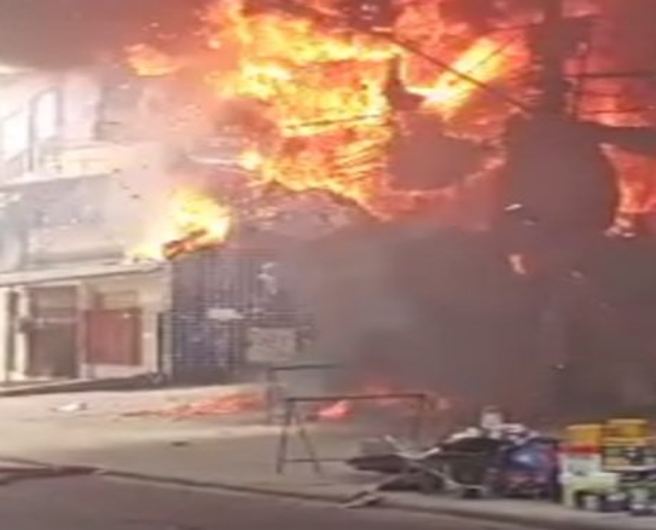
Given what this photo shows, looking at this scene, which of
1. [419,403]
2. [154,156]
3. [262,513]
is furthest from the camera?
[154,156]

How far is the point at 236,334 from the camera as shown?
39525 millimetres

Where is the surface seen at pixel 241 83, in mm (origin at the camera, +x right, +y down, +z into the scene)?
(-1089, -2274, 29466)

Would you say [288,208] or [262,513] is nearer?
[262,513]

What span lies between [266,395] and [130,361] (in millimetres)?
11876

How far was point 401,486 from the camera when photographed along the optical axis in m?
19.9

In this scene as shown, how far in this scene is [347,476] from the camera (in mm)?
21439

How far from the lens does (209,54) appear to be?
2881cm

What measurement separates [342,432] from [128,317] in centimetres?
1657

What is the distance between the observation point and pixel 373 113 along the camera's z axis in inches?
1157

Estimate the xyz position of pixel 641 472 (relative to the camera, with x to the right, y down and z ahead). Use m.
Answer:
(2.35, 1.55, 17.79)

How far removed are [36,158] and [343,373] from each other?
15.8m

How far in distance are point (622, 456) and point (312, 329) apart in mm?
11487

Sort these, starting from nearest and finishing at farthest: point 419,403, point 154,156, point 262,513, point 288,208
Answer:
point 262,513 < point 419,403 < point 288,208 < point 154,156

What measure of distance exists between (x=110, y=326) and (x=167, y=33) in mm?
16343

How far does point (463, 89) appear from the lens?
95.8 ft

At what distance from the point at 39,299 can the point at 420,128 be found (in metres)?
18.5

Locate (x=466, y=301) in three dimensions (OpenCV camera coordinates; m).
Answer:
(1.66, 0.43, 28.40)

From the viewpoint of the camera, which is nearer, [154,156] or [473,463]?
[473,463]

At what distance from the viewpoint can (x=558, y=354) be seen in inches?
1132

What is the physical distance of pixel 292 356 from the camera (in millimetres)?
28514

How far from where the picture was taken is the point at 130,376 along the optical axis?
135ft

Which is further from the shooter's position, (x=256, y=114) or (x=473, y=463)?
(x=256, y=114)
